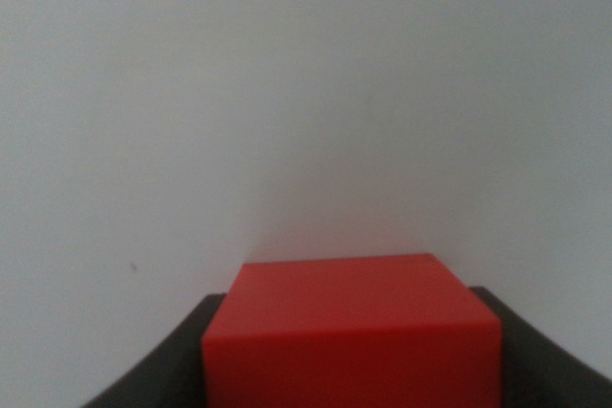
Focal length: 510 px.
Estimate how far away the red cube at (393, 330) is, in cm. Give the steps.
True span: about 5.4 cm
Opposite edges: (205, 330), (500, 330)
Apparent span = 500 - 205 = 295 px
Distance from the camera = focal length * true span / apparent span = 510 * 5.4 / 295 = 9.3 cm
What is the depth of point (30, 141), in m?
0.138
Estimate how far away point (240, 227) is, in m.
0.144
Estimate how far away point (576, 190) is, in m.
0.149
